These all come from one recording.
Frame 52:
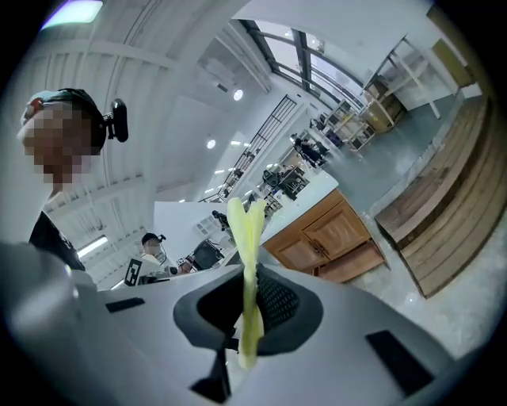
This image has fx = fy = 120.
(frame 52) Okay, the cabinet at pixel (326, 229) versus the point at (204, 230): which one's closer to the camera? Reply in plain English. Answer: The nearer one is the cabinet at pixel (326, 229).
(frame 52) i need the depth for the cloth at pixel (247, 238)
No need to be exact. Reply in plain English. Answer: 10 cm from the camera.
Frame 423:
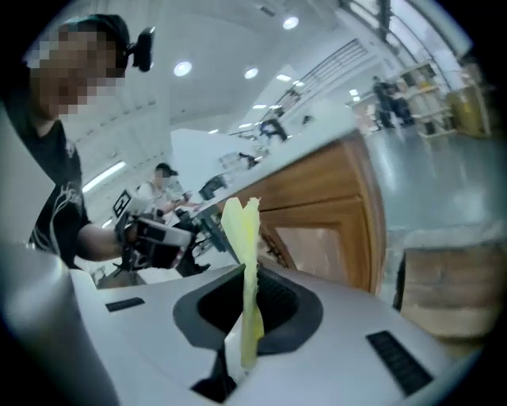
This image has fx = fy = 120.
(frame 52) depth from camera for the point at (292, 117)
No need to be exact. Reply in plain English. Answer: 496 cm from the camera.
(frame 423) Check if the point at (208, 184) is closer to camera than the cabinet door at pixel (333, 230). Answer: no
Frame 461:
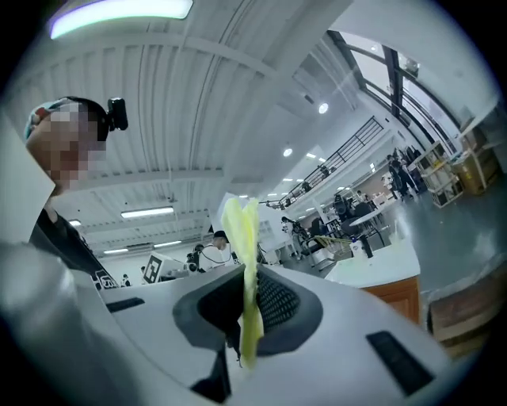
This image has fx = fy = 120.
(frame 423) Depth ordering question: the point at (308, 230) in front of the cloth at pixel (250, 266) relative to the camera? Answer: no
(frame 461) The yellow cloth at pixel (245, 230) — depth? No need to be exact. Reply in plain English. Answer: Looks like 10 cm.
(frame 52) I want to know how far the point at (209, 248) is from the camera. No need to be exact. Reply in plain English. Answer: Roughly 276 cm from the viewpoint.
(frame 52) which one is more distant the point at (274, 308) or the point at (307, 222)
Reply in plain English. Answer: The point at (307, 222) is deeper.
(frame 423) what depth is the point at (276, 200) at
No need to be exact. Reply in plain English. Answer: The camera is 24 cm from the point at (276, 200).
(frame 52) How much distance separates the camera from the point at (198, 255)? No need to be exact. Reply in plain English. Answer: It's roughly 269 cm from the lens.
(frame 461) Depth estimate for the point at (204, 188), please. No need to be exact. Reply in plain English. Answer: Estimated at 277 cm.
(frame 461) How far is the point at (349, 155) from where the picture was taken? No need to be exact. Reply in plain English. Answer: About 457 cm.
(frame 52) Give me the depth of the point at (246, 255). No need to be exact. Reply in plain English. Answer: I'd estimate 9 cm.
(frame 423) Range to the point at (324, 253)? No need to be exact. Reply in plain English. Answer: Depth: 22 cm.
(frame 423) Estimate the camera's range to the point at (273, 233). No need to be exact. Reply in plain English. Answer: Depth: 32 cm.
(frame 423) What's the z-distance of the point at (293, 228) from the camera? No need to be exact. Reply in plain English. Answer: Approximately 25 cm.
